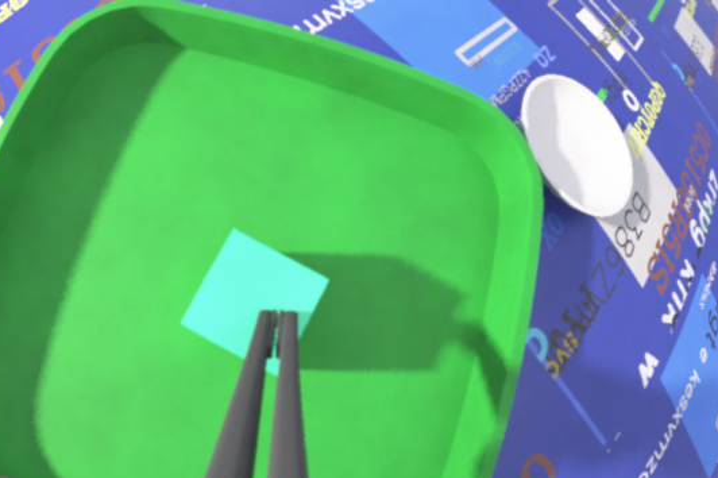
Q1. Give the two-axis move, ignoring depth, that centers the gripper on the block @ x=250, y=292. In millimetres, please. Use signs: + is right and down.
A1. [-11, -6]

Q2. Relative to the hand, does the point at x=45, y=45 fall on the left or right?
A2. left

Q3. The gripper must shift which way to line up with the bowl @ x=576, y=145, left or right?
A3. right

